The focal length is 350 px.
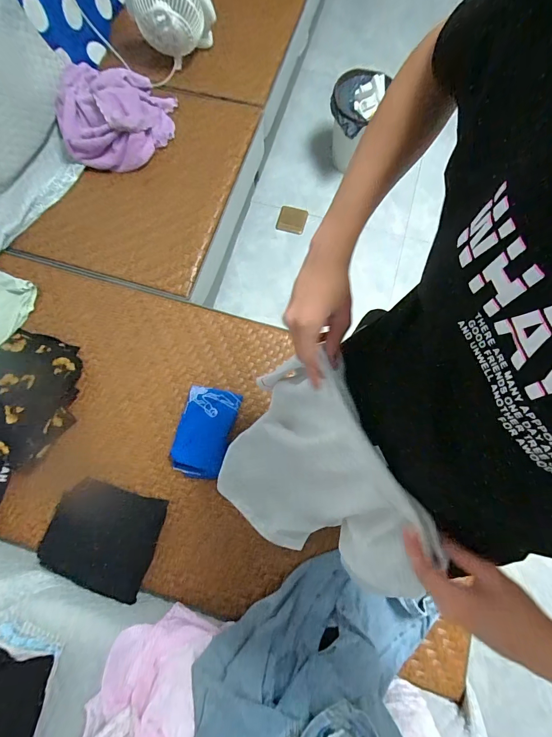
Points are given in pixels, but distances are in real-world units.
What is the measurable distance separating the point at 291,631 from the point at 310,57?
207.2 centimetres

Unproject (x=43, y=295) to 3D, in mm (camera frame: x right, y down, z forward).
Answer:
(-626, -197, 943)

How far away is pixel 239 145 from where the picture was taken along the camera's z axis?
1084 mm

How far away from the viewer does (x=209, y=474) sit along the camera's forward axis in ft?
2.71

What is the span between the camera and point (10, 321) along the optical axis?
3.011 ft

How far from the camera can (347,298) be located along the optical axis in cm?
38.0

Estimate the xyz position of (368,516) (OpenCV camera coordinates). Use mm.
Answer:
(112, 179, 425)

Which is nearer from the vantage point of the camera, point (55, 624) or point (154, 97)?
point (55, 624)

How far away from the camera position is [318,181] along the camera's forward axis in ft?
4.83

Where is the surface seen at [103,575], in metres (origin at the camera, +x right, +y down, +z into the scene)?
(-0.369, 0.440, 0.747)

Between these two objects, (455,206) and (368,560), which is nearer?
(455,206)

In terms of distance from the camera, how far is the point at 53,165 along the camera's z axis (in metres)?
1.02

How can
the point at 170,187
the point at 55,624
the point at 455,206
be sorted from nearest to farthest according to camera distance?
the point at 455,206
the point at 55,624
the point at 170,187

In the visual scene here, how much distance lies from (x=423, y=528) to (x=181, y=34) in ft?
4.49

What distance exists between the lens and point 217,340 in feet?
3.05

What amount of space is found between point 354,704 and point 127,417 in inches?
28.21

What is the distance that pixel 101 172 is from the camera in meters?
1.03

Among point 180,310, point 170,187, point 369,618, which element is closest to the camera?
point 369,618

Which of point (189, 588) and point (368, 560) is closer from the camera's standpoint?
point (368, 560)

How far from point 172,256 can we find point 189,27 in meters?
0.65

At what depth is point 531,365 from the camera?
8.08 inches

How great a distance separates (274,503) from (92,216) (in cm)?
94.2

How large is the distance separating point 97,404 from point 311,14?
174.7cm
